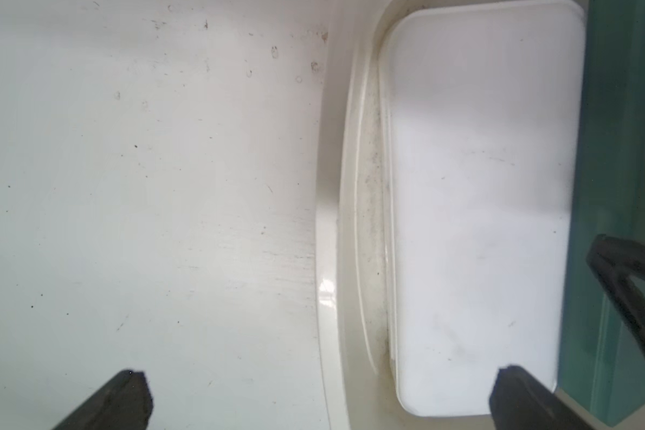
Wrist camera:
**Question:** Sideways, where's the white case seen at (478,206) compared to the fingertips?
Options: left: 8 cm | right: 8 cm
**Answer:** right: 8 cm

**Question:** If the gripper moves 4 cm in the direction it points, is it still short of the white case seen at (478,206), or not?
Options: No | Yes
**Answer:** Yes

